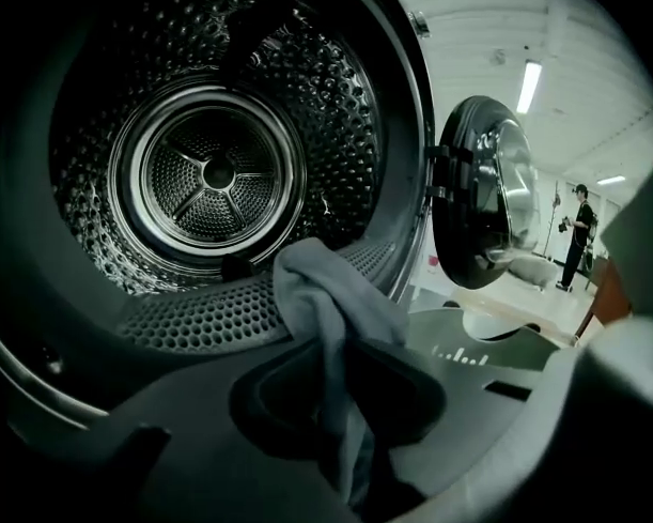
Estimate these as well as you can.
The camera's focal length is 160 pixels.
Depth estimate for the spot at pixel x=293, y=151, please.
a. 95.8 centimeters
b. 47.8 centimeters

b

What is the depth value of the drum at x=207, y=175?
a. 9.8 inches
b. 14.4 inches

b

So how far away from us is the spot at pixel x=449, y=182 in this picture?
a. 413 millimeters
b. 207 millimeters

b

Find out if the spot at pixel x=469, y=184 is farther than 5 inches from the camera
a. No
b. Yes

b

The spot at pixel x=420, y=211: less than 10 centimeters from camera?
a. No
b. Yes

a

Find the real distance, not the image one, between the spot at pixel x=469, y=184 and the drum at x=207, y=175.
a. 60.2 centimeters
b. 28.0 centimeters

a

